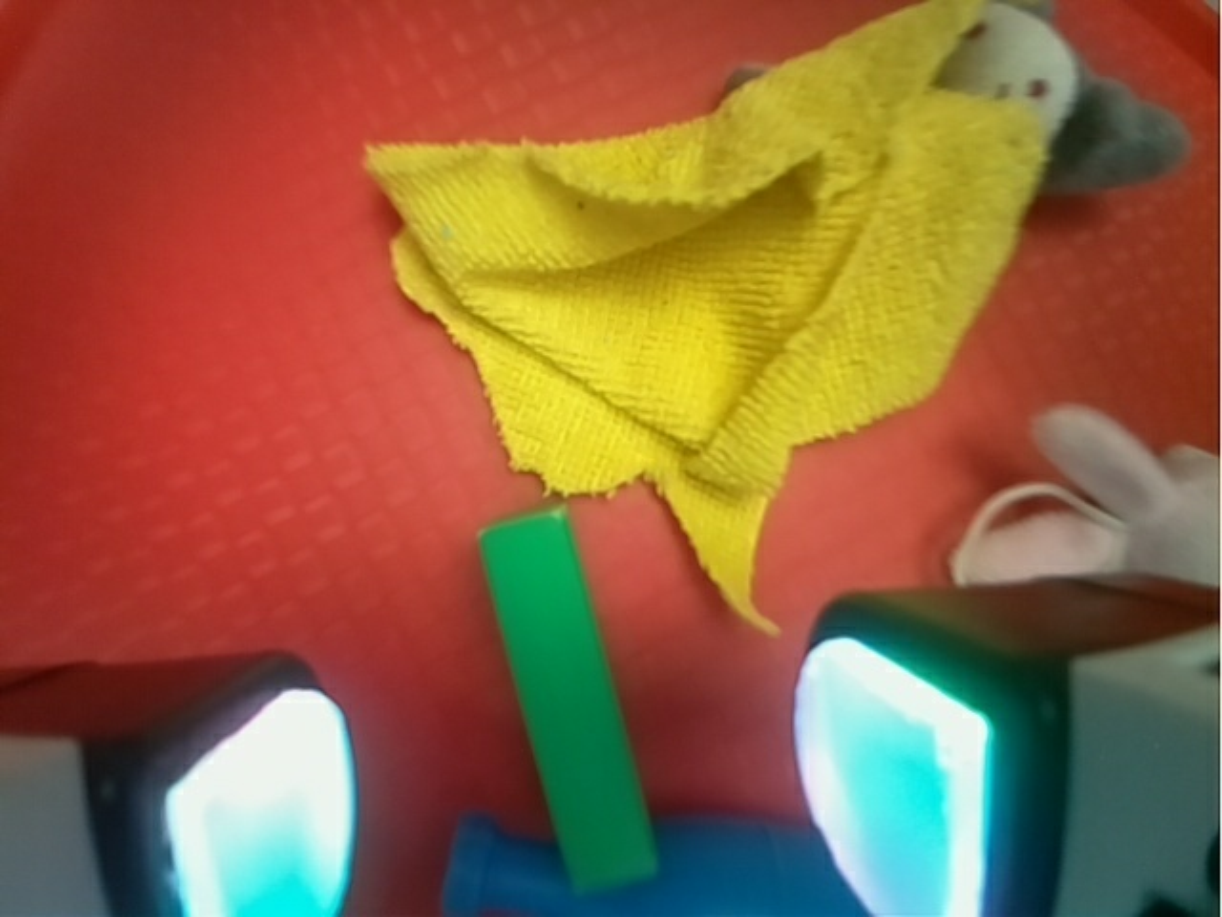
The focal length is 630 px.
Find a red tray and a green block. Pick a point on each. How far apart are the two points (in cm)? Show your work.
Red tray: at (252, 457), depth ≈ 12.6 cm
Green block: at (531, 564), depth ≈ 10.2 cm
Offset across the image ≈ 6.1 cm
Depth offset = 12.6 - 10.2 = 2.4 cm
Straight-line distance = √(offset across the image² + depth offset²) = √(6.1² + 2.4²) = 6.6 cm
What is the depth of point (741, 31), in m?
0.134
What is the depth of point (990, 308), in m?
0.132
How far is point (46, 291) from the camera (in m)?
0.126
